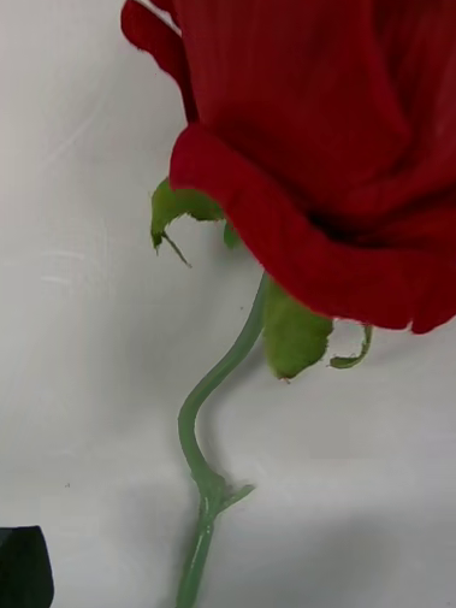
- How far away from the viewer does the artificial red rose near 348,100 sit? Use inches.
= 2.3
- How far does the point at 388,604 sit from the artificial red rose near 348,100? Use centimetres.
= 13.9
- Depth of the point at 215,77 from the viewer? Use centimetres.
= 7.2
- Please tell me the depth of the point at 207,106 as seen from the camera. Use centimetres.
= 7.7
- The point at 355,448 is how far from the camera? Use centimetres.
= 12.7
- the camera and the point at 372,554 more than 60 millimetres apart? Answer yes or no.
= yes
